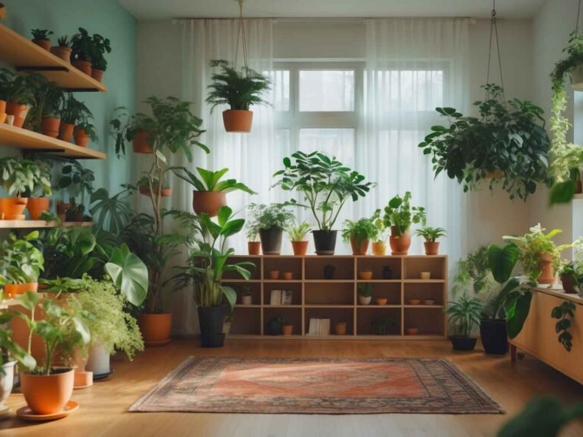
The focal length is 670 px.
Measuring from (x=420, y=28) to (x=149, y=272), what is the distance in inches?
134

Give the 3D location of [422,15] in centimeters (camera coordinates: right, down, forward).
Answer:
(124, -193, 634)

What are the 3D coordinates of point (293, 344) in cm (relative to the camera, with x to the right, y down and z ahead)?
(1, 111, 586)

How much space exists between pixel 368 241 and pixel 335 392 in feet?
7.35

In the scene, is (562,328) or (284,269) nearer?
(562,328)

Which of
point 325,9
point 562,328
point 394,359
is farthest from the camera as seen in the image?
point 325,9

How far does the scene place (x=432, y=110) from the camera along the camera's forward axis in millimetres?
6377

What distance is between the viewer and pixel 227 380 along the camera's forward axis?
4.46 meters

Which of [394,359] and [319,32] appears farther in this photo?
[319,32]

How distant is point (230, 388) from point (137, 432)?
978 mm

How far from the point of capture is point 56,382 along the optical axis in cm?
356

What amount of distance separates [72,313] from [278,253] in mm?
2756

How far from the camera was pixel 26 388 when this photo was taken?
3.56 metres

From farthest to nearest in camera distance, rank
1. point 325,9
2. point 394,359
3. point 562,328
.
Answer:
1. point 325,9
2. point 394,359
3. point 562,328

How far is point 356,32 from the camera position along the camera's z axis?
6.48 meters

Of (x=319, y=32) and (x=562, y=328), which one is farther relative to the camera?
(x=319, y=32)

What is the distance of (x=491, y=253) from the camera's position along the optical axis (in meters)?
4.82

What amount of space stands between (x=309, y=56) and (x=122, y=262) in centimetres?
290

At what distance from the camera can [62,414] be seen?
3.63 metres

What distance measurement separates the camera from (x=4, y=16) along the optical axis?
3.54 m

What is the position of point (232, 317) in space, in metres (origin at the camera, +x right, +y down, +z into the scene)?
(-0.56, 0.94, 6.39)

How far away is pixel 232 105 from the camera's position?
5.95m

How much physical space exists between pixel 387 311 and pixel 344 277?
1.71 feet
